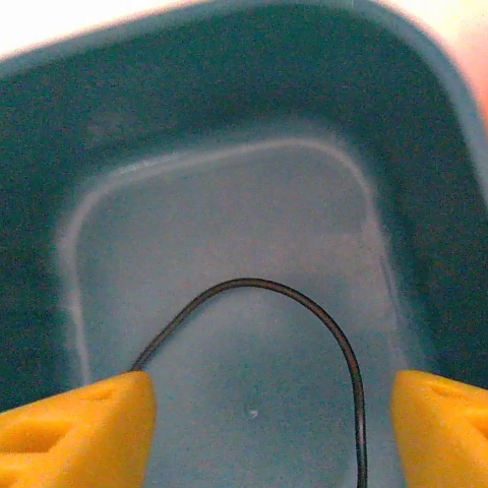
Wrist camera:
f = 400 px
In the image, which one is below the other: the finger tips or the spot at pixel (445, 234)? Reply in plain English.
In the image, the finger tips are below the spot at pixel (445, 234).

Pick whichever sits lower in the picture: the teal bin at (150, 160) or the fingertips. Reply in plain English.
The fingertips are lower in the picture.

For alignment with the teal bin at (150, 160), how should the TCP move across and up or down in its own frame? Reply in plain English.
It's 5.0 cm left and 3.2 cm up in the gripper's frame.

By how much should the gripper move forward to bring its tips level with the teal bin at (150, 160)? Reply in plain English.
9.4 cm forward.

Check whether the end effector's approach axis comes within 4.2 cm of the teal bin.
no

